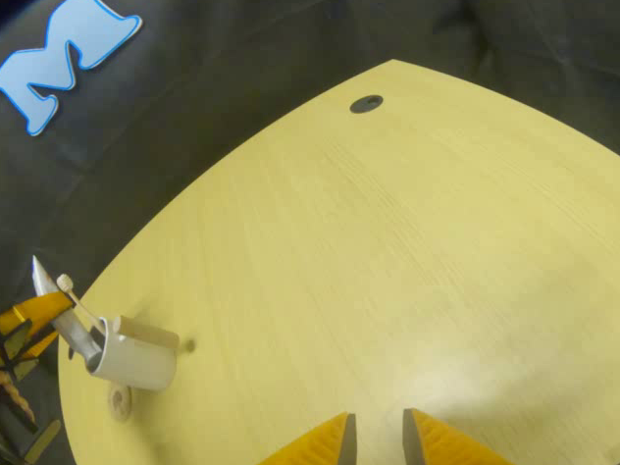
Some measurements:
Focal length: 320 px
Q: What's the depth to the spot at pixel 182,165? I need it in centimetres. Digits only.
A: 63.7
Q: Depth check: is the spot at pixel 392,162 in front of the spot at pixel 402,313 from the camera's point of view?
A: No.
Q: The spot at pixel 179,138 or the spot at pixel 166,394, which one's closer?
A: spot at pixel 166,394
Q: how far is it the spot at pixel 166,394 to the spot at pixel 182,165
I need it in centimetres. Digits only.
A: 51.2
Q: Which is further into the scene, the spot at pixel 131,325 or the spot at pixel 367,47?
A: spot at pixel 367,47
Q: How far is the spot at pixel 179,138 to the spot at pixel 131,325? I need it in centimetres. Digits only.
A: 46.6
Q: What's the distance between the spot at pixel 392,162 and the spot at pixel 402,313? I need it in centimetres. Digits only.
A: 20.1
